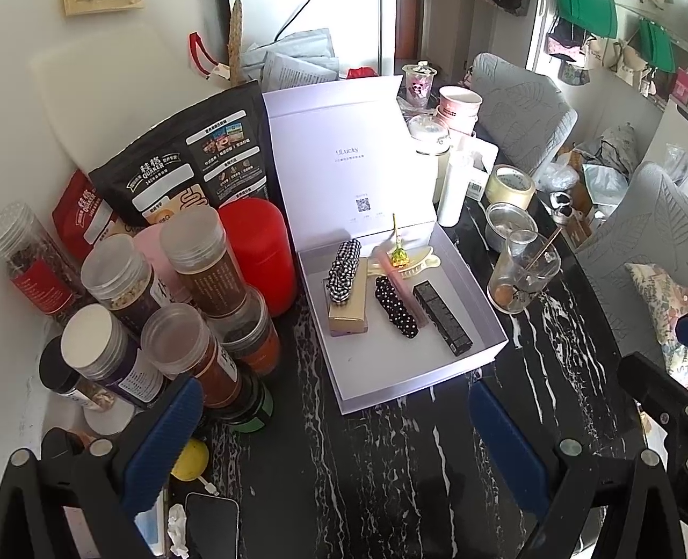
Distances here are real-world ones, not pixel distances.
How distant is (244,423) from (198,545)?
0.592 ft

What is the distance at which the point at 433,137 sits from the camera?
0.49 m

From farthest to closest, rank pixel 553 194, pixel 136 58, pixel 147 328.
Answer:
pixel 553 194, pixel 136 58, pixel 147 328

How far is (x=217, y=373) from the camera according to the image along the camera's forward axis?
269 mm

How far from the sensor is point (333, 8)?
74.7cm

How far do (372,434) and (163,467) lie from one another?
33.7cm

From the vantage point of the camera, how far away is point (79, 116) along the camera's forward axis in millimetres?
267

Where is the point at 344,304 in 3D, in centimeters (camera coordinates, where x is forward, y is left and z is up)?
(41.4, -0.1, -3.2)

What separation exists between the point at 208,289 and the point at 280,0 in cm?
93.1

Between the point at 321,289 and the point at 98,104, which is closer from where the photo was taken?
the point at 98,104

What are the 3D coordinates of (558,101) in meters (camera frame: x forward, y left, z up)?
(0.588, -0.523, 0.431)

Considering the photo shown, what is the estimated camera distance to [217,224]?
26.4cm

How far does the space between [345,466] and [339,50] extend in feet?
3.59

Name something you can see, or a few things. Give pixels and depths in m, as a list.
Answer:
- red canister (256, 247): 0.356 m
- checkered hair clip (344, 271): 0.410 m
- dotted black clip (396, 306): 0.449 m
- phone (211, 537): 0.280 m
- black stick (443, 318): 0.439 m
- open white box (474, 295): 0.438 m

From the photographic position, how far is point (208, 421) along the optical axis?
0.37 m

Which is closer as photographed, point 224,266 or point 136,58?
point 224,266

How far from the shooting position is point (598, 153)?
4.886ft

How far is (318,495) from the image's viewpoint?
32.4 cm
